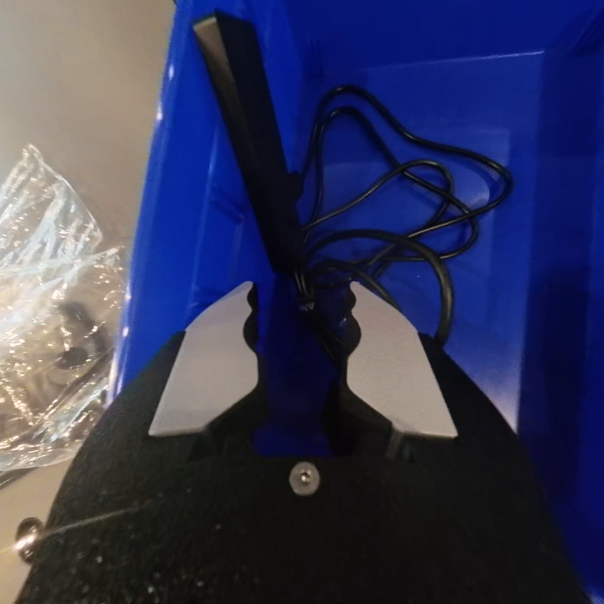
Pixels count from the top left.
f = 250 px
From the camera's viewpoint, the closer of the blue bin located at (408, 49) and the long black USB hub located at (248, 147) is the long black USB hub.
The real-world distance between the blue bin located at (408, 49) and pixel (42, 280) is approximately 315 millimetres.
In the real scene, the long black USB hub located at (248, 147) and pixel (483, 112) are separated by 154 millimetres, point to point.
Between pixel (42, 280) and pixel (483, 112), the object deeper in the scene is pixel (42, 280).
The straight-line distance between pixel (398, 484) and pixel (99, 269) is 236 millimetres.
Pixel (99, 269) is at a depth of 195 millimetres.
Pixel (19, 53) appears at a camera distance of 266 millimetres.
